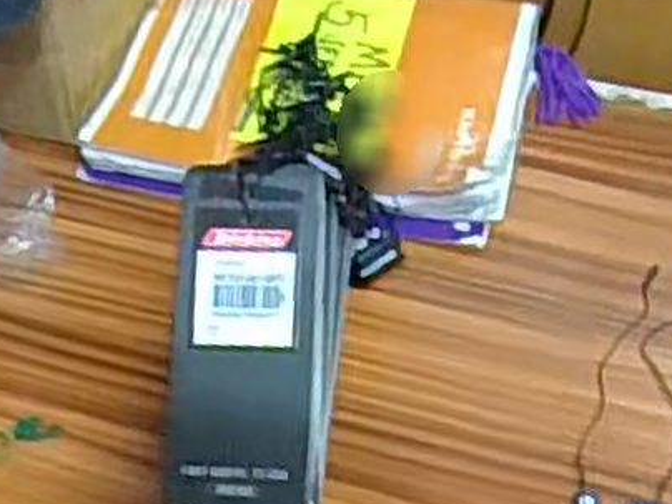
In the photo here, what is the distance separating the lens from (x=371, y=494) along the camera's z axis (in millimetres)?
479

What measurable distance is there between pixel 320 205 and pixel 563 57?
0.795ft

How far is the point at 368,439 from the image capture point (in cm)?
49.5

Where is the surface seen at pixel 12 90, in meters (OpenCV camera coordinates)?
(-0.158, -0.079, 0.597)

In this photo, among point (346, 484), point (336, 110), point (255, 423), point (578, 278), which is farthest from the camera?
point (336, 110)

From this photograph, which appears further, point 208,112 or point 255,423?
point 208,112

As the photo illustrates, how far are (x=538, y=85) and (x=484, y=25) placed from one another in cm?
4.1

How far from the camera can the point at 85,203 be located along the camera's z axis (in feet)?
1.907

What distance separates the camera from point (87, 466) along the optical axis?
0.491 metres

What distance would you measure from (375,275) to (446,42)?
14.6 centimetres

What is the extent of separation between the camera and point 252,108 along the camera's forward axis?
608mm

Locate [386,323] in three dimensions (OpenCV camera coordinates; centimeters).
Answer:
(2.2, 3.1, 53.2)

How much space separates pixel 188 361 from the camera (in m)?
0.423

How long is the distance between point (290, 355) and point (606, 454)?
14.5cm

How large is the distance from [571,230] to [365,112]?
0.385 ft

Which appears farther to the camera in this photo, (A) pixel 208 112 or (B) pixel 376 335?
(A) pixel 208 112

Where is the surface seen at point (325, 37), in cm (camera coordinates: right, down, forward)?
(-0.6, -11.1, 63.5)

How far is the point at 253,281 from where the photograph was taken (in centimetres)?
42.7

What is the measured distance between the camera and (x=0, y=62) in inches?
23.35

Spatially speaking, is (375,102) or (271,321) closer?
(271,321)

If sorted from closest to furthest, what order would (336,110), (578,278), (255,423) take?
1. (255,423)
2. (578,278)
3. (336,110)

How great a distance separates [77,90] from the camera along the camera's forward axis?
60.7 centimetres

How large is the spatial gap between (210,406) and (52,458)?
0.343 ft
